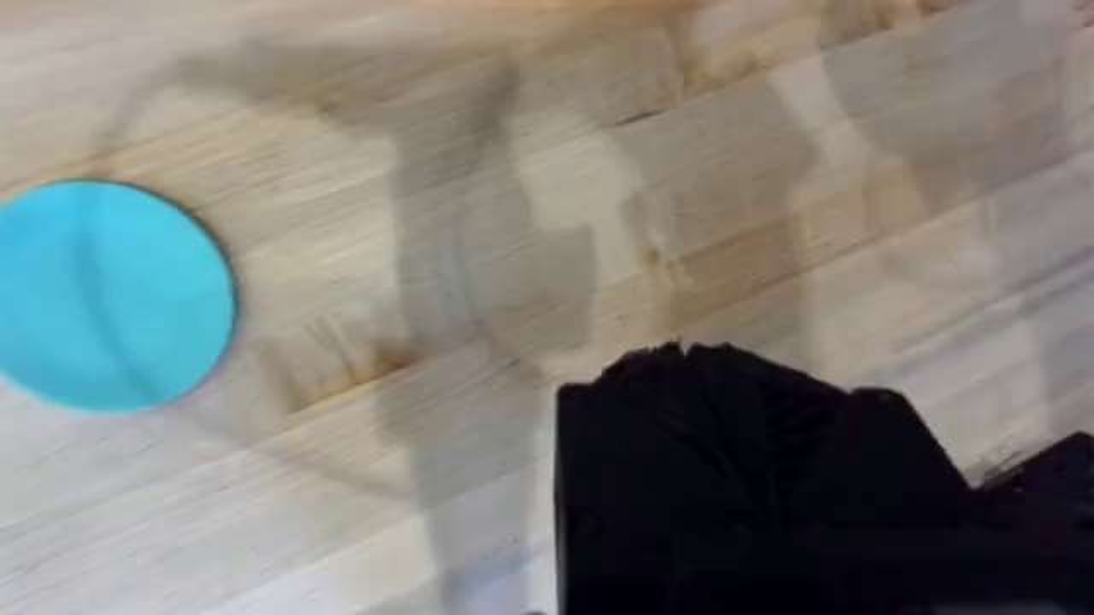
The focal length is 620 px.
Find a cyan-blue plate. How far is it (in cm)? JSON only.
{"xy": [115, 272], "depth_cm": 30.6}
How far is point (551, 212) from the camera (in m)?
0.369
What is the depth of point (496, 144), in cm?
35.1
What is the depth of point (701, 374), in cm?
17.5
